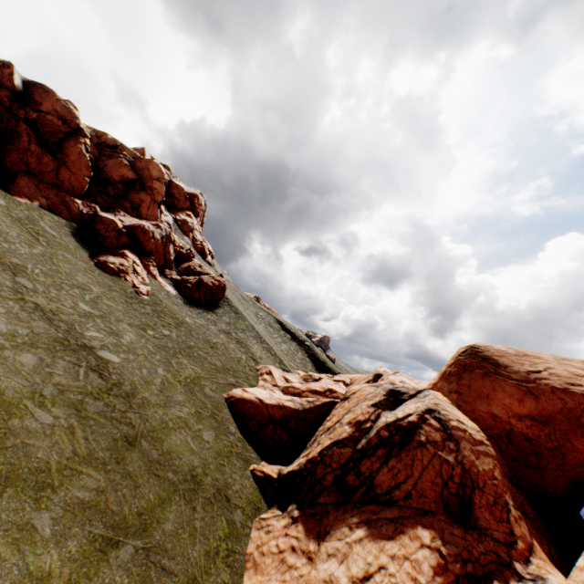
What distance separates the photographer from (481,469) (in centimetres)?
1464

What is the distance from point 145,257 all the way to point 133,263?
3.25 m

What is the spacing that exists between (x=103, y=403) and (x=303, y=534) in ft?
42.3

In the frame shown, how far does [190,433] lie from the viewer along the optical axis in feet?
62.9

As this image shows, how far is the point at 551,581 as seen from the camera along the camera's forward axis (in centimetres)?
1103

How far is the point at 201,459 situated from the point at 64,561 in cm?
819

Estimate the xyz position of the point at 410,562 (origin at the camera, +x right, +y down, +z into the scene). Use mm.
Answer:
(4951, 11336, 12234)

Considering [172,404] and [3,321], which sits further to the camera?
[172,404]

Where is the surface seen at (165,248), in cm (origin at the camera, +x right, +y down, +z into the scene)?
(-1706, -585, 3941)

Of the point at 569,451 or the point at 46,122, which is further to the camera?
the point at 46,122

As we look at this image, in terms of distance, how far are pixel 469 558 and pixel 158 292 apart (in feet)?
109

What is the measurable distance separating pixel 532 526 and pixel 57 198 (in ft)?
145

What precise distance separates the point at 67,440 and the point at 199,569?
834 cm

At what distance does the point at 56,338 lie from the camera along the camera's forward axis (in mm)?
17219

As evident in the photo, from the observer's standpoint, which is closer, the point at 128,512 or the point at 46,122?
the point at 128,512

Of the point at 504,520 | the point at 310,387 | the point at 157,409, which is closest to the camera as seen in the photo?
the point at 504,520

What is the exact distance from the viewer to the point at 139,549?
12070 mm

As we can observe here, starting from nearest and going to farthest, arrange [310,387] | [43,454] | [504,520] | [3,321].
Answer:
[43,454] → [504,520] → [3,321] → [310,387]

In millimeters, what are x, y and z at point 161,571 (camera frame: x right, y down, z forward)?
(-5344, 11494, 12000)

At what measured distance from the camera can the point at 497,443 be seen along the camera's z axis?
17219 mm

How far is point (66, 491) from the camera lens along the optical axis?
1191 centimetres

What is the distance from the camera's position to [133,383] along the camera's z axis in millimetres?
19141

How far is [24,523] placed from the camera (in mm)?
10133
